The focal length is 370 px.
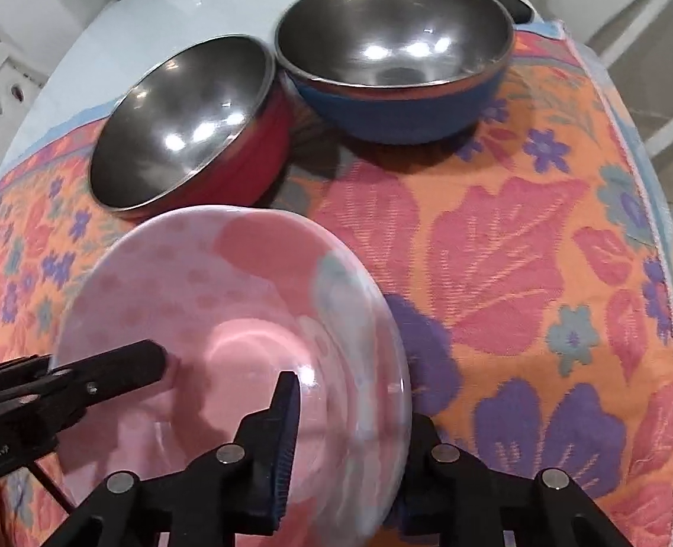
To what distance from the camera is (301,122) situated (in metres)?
0.215

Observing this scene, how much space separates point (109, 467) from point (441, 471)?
0.449 feet

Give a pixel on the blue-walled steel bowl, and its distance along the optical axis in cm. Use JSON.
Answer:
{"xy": [395, 49], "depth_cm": 18.3}

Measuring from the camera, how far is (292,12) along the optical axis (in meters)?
0.163

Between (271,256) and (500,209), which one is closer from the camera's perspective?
(271,256)

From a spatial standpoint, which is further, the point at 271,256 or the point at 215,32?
the point at 215,32

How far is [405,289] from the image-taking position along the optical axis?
162 mm

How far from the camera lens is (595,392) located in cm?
12.2

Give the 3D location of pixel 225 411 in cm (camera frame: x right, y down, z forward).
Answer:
(-5.3, 6.5, 16.0)

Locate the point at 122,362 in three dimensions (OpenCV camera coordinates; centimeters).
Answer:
(-8.7, 3.5, 12.8)

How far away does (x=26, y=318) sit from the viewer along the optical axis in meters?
0.228

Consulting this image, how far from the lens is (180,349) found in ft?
0.544

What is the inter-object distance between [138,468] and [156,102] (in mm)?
205

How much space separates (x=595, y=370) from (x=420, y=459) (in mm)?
106

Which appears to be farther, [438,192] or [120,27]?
[120,27]

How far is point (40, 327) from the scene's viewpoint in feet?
0.718

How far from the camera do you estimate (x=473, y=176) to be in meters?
0.174

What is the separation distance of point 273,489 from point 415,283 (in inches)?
4.48
